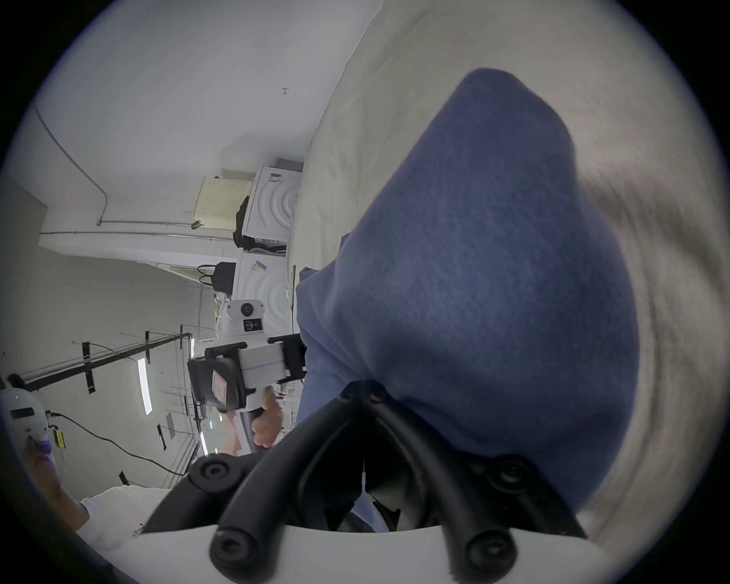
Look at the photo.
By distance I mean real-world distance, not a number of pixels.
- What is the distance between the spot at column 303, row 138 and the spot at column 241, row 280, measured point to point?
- 102.1 centimeters
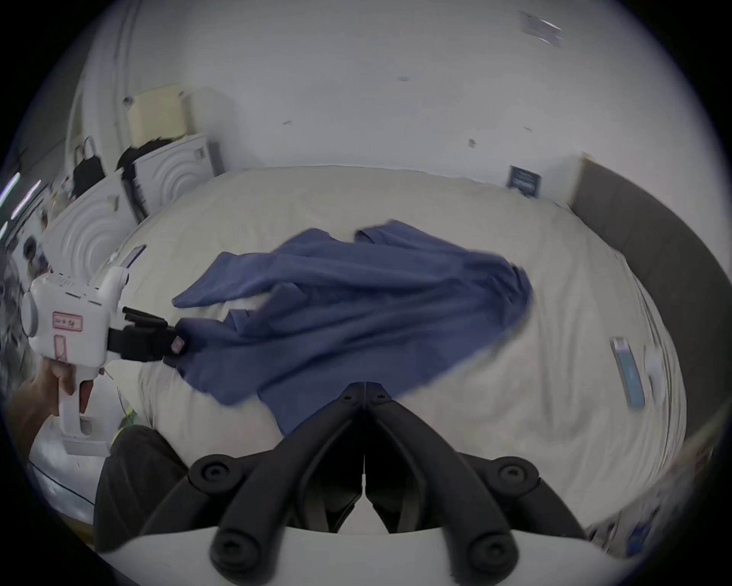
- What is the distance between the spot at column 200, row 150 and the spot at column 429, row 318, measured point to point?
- 155.5 centimeters
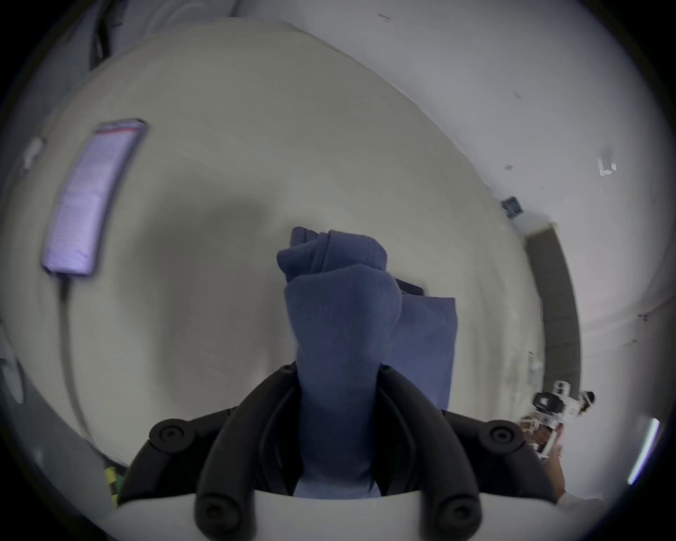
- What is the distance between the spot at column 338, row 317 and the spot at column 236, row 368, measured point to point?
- 9.3 centimeters
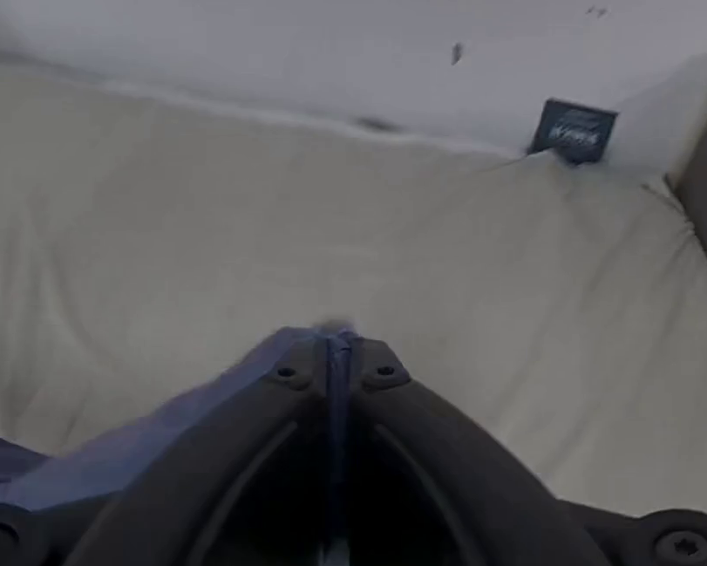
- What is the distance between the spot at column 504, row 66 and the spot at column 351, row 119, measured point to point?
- 37.3 centimeters
